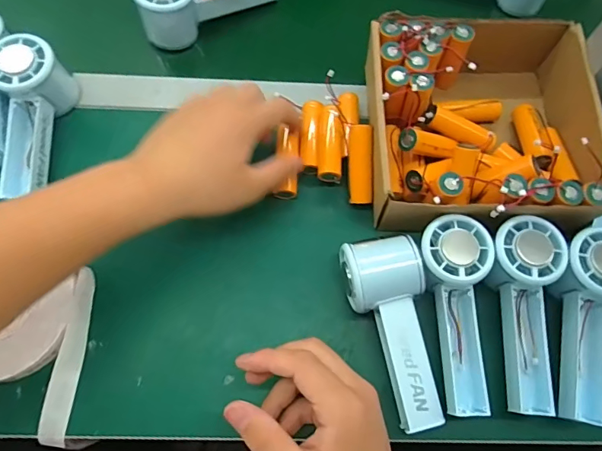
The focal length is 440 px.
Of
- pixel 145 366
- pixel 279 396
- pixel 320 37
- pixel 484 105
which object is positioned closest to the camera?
pixel 279 396

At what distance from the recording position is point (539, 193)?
34.5cm

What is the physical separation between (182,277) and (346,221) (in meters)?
0.16

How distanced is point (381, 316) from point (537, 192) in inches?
6.33

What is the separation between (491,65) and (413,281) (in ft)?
0.86

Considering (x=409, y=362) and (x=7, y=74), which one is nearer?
(x=409, y=362)

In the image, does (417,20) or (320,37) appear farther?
(320,37)

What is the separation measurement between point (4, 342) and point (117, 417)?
0.11m

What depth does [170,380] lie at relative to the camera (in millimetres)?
372

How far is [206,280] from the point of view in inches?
16.08

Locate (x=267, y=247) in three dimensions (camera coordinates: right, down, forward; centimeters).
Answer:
(-3.1, 2.1, 41.7)

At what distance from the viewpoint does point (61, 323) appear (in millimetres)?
367

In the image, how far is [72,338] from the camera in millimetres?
372

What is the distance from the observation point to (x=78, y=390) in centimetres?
36.7

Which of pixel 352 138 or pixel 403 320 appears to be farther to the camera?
pixel 352 138

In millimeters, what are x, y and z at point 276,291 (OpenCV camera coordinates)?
(-21, 59, 399)

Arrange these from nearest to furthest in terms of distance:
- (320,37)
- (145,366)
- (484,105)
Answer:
(145,366) < (484,105) < (320,37)

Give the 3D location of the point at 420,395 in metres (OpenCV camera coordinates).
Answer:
(0.092, 0.130, 0.338)

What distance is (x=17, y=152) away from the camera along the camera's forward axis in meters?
0.41

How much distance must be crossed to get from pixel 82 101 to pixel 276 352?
32.8 cm

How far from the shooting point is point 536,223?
34.7 cm

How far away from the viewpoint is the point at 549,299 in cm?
37.2

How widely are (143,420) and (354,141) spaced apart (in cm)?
29.0
